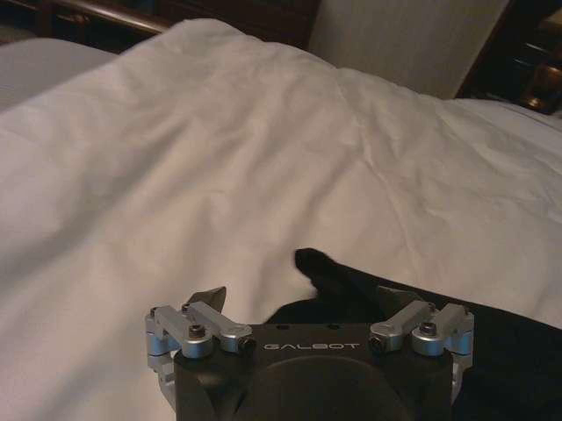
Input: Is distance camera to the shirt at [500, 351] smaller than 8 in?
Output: no
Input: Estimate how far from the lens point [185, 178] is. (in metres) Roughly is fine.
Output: about 0.39 m
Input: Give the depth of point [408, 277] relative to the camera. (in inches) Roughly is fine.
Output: about 14 in
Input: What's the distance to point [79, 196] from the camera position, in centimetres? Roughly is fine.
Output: about 30 cm
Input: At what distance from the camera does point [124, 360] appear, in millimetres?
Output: about 205 mm
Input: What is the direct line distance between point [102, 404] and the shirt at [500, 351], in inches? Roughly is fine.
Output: about 11 in
